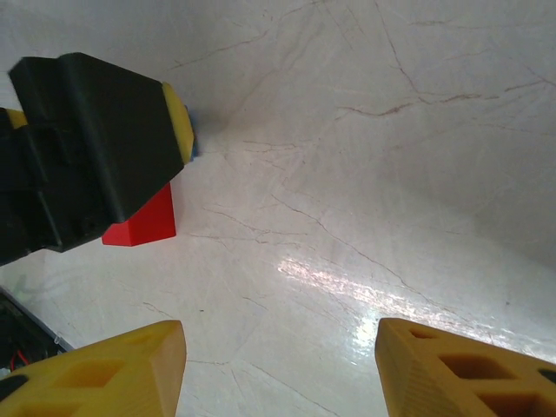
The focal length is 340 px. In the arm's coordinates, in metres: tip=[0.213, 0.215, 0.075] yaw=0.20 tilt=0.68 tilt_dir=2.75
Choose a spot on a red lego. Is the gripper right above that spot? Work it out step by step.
Red lego: pixel (143, 224)
Where the gripper would land: (364, 277)
Error right in the image ~ -0.123 m
Error up in the image ~ 0.017 m
Image right, in the arm's axes = (cos(yaw), sin(yaw)) = (cos(0.20), sin(0.20)) = (0.980, 0.199)
Image up, in the arm's axes = (-sin(yaw), cos(yaw)) = (-0.199, 0.980)
Move = error right * image right + error up * image up = -0.123 * (0.980, 0.199) + 0.017 * (-0.199, 0.980) = (-0.124, -0.008) m
Goal = tip + move = (0.213, 0.215) + (-0.124, -0.008) = (0.089, 0.207) m
Distance to move = sqrt((-0.124)**2 + (-0.008)**2) = 0.124 m
Lined up (within 0.02 m)? 0.124 >= 0.02, so no
